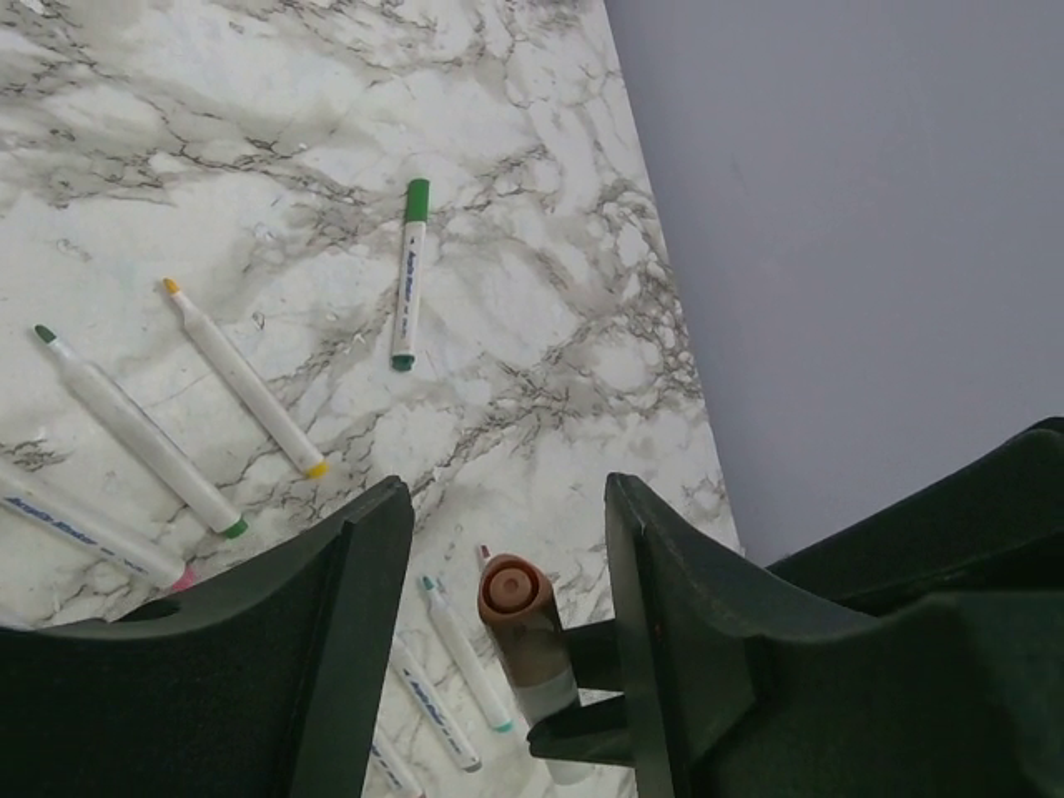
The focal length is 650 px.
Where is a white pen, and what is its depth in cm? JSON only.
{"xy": [201, 328], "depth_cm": 28.5}
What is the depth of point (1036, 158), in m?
0.51
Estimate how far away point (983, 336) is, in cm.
56.0
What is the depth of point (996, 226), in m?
0.54
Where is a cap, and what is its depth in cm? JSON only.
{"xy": [419, 187], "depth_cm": 40.0}
